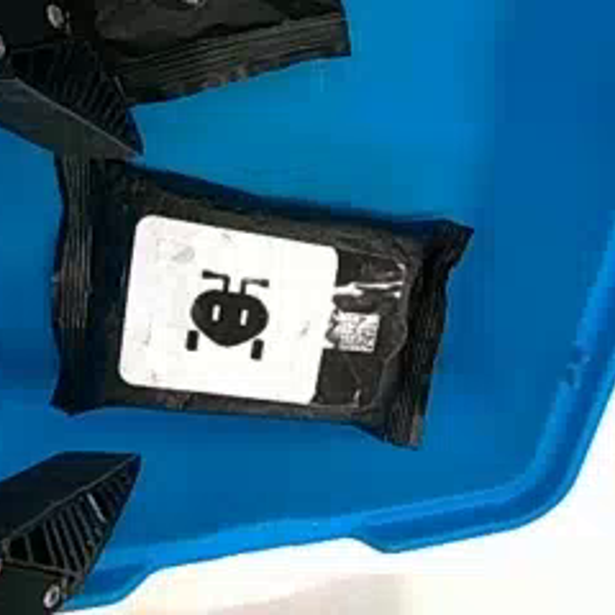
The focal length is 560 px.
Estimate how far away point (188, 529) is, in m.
0.188
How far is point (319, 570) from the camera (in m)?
0.321
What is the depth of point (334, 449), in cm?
22.0
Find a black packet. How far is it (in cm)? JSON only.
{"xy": [247, 303], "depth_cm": 18.7}
